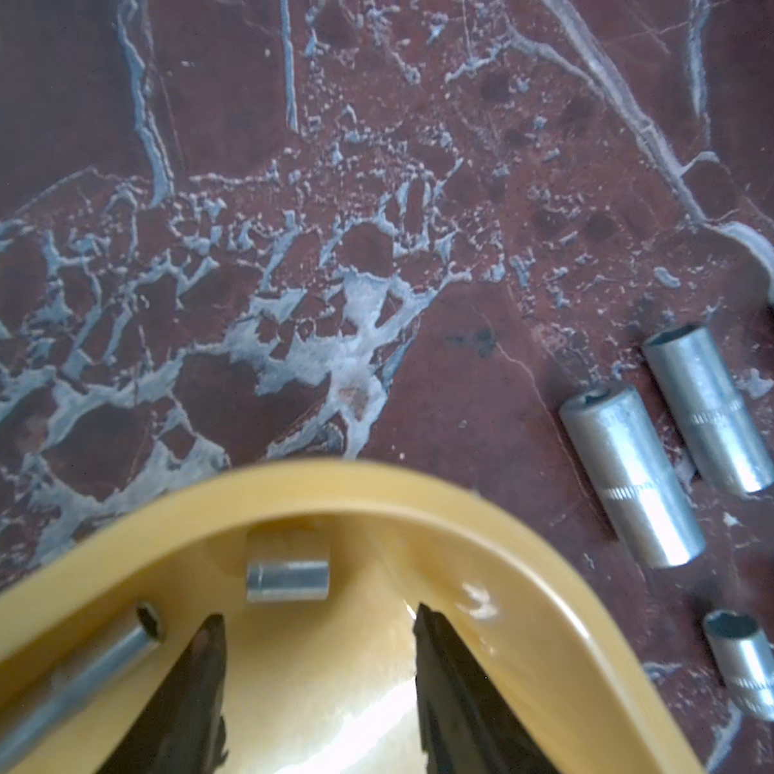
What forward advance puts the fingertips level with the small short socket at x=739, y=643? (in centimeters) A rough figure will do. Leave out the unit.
2
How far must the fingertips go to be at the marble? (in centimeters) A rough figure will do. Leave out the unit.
10
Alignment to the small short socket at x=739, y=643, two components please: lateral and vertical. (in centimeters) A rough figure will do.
12 to the right / 3 down
